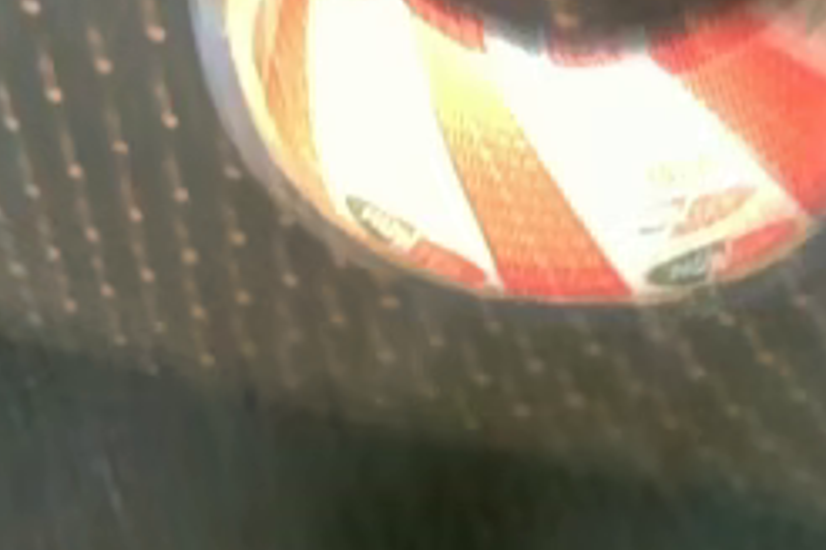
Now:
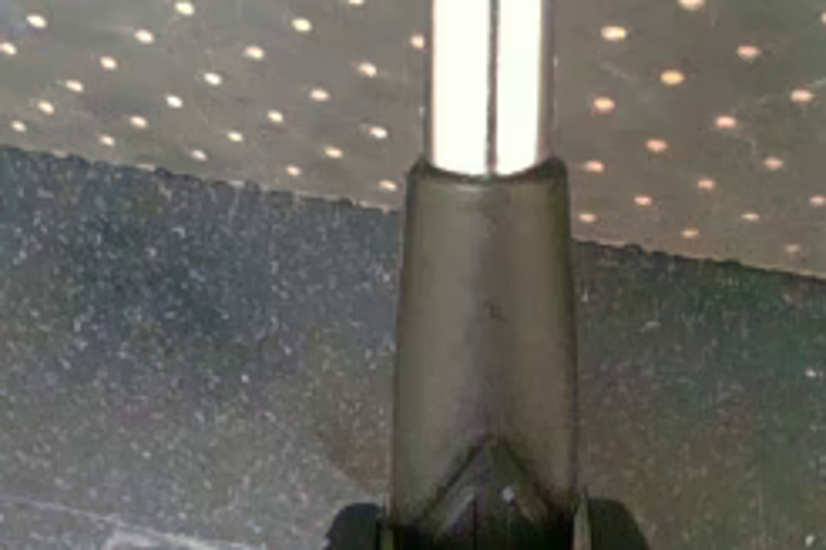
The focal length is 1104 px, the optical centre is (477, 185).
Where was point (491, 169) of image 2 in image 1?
moved
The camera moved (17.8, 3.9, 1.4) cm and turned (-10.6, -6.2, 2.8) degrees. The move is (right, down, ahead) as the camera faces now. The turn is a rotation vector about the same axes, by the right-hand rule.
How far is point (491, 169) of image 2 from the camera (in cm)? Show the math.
In image 1: it moved, so can't triangulate
Depth by eye ≈ 8.5 cm
